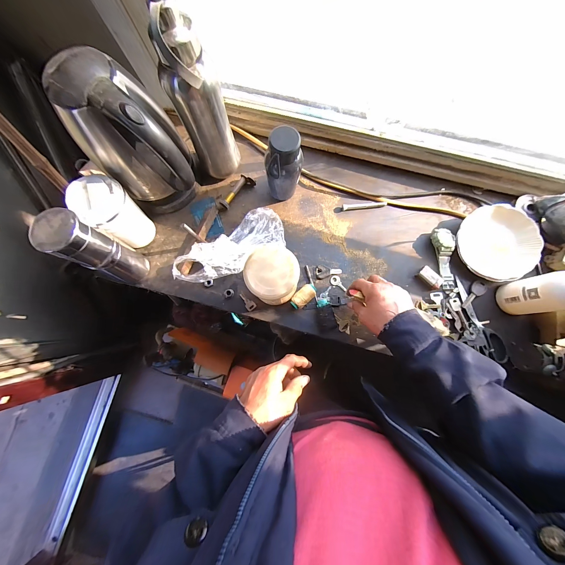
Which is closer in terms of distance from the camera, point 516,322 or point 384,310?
point 384,310

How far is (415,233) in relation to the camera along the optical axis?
1.689 feet

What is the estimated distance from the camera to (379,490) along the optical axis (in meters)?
0.22

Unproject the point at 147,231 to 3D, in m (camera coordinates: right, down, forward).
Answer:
(-0.261, -0.098, 0.480)

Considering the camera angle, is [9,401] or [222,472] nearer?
[222,472]

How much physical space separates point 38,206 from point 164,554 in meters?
0.88

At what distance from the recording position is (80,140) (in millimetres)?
353

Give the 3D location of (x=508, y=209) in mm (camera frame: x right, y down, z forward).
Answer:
(432, -140, 476)

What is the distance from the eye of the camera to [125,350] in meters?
1.04

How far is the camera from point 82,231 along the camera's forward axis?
1.087ft

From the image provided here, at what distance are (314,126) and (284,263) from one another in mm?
307

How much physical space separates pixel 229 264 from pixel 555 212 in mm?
598

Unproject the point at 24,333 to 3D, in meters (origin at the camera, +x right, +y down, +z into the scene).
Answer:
(-0.782, 0.153, 0.752)

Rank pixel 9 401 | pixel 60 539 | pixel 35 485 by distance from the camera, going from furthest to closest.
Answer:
pixel 35 485 > pixel 60 539 > pixel 9 401

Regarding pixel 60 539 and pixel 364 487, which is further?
pixel 60 539

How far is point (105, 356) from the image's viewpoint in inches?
37.84

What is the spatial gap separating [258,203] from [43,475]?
144.8cm

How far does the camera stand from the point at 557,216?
17.36 inches

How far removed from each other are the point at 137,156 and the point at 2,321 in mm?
714

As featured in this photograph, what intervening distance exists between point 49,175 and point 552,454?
89.8 centimetres

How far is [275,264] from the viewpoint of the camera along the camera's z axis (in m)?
0.38

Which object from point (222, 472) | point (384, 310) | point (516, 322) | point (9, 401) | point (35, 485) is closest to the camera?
point (222, 472)

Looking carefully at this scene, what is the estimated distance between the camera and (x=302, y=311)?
1.580 feet
